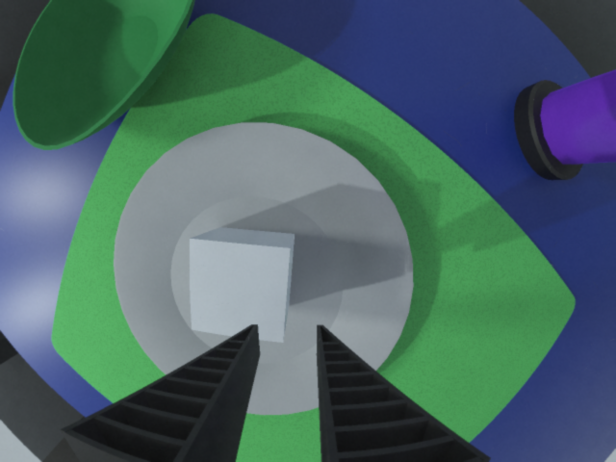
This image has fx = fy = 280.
What's nearer the camera in this picture, the cube @ <241, 281> or the point at <201, 147>? The cube @ <241, 281>.
So how far away from us is the bowl @ <91, 64> in this picture? (Unit: centimetres) ~16.1 cm.
Camera-to-point at <64, 73> range? (Unit: centimetres) ~15.1 cm.
What distance is the point at <103, 294> from the camera at? (Unit: centimetres) ~19.0 cm.
